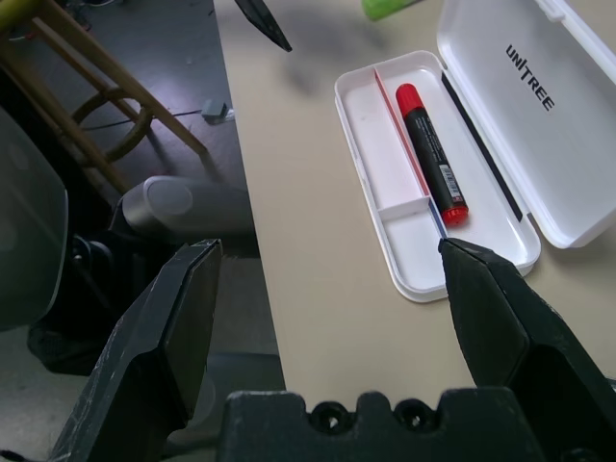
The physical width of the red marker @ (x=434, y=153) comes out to 1.7 cm.
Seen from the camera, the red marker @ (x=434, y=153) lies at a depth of 26.7 cm.
